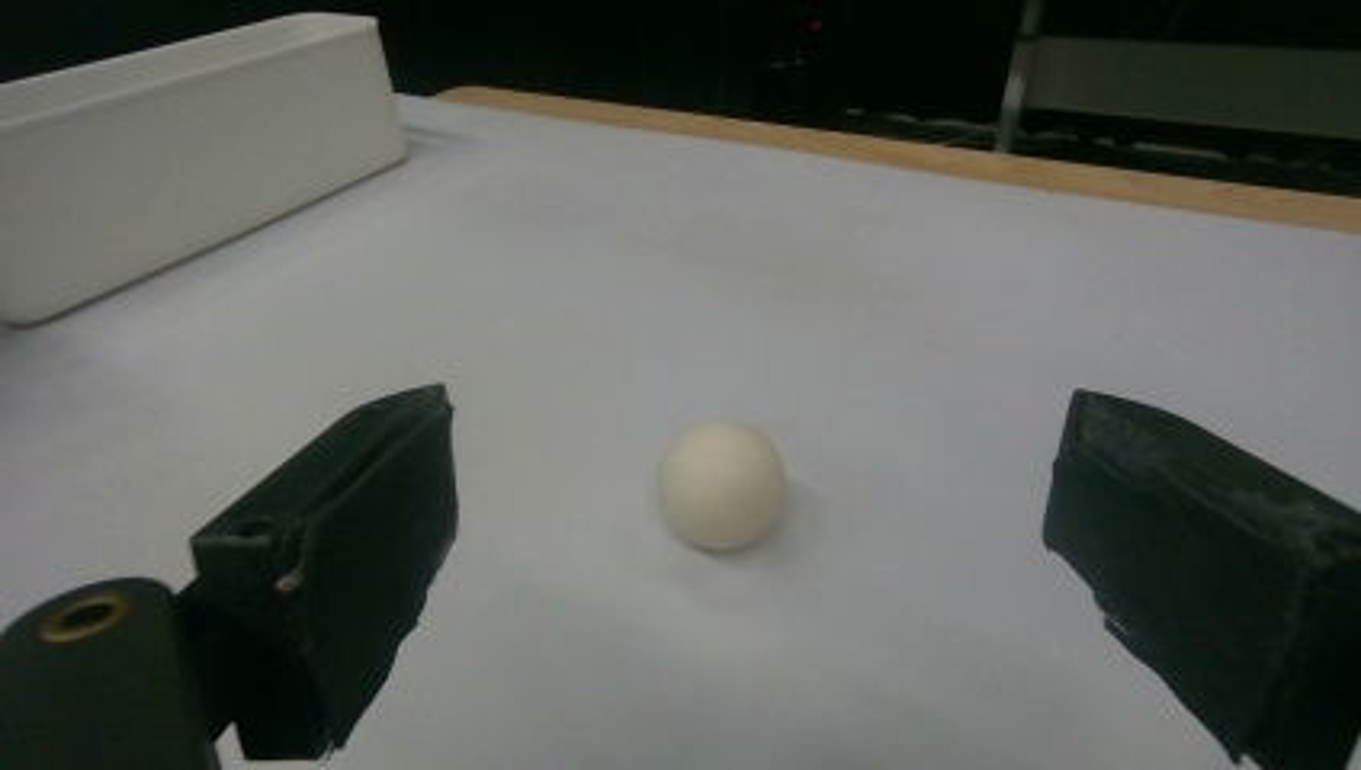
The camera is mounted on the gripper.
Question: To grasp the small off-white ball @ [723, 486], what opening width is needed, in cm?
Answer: 3.7

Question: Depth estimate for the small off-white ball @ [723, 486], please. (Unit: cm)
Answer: 20.2

